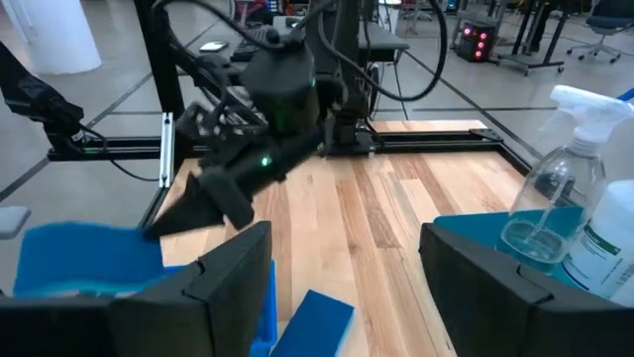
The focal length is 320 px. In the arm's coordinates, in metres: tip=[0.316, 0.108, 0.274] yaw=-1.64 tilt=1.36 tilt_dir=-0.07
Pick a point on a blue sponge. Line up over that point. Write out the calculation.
Blue sponge: pixel (311, 338)
Going straight down, the gripper lands: below the picture
Error right in the picture ≈ -0.017 m
Error up in the picture ≈ 0.132 m
Picture right, in the arm's axes = (cos(yaw), sin(yaw)) = (cos(-1.64), sin(-1.64)) = (-0.069, -0.998)
Picture up, in the arm's axes = (-sin(yaw), cos(yaw)) = (0.998, -0.069)
Move = error right × picture right + error up × picture up = -0.017 × (-0.069, -0.998) + 0.132 × (0.998, -0.069) = (0.133, 0.008) m
New position = tip + move = (0.316, 0.108) + (0.133, 0.008) = (0.449, 0.116) m
Length of the move = √(0.133² + 0.008²) = 0.133 m
Lined up before moving (within 0.02 m)? 0.133 ≥ 0.02, so no
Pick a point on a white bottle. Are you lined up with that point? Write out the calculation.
White bottle: pixel (599, 259)
Going straight down, the gripper lands: below the picture
Error right in the picture ≈ 0.323 m
Error up in the picture ≈ 0.188 m
Picture right, in the arm's axes = (cos(yaw), sin(yaw)) = (cos(-1.64), sin(-1.64)) = (-0.069, -0.998)
Picture up, in the arm's axes = (-sin(yaw), cos(yaw)) = (0.998, -0.069)
Move = error right × picture right + error up × picture up = 0.323 × (-0.069, -0.998) + 0.188 × (0.998, -0.069) = (0.165, -0.335) m
New position = tip + move = (0.316, 0.108) + (0.165, -0.335) = (0.481, -0.227) m
Length of the move = √(0.165² + (-0.335)²) = 0.373 m
Lined up (within 0.02 m)? 0.373 ≥ 0.02, so no
